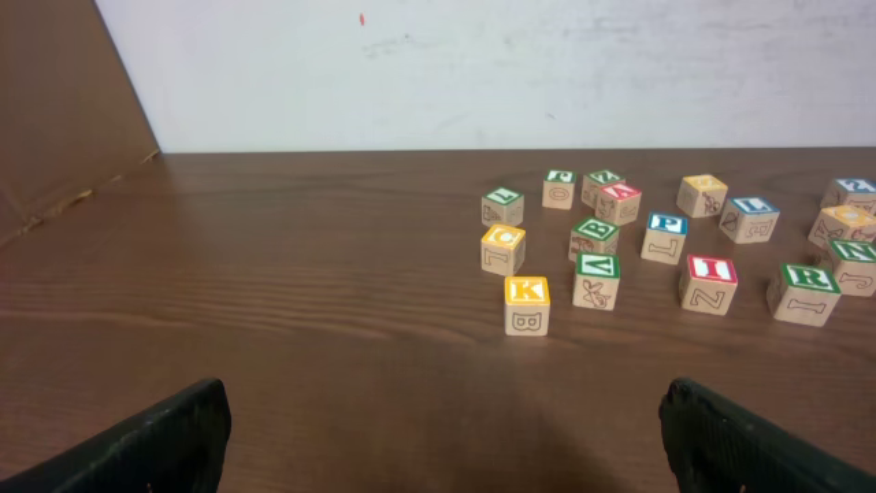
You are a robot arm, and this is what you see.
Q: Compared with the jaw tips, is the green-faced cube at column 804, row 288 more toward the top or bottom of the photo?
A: top
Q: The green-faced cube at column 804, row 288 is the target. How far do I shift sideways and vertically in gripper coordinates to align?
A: 0.243 m right / 0.082 m down
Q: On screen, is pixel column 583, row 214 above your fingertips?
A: yes
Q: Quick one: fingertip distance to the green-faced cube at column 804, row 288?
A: approx 0.315 m
